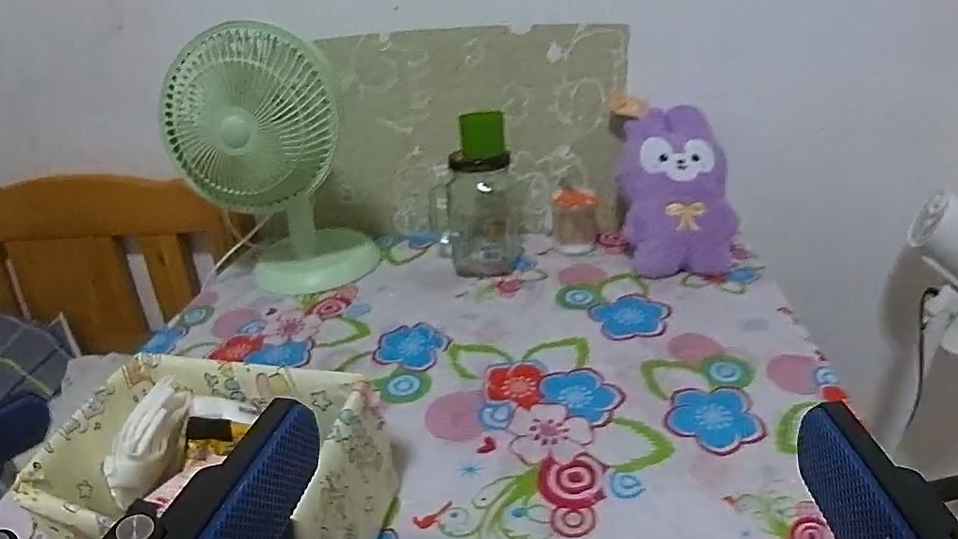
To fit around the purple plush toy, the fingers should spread 119 millimetres.
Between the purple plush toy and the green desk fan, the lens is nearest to the green desk fan.
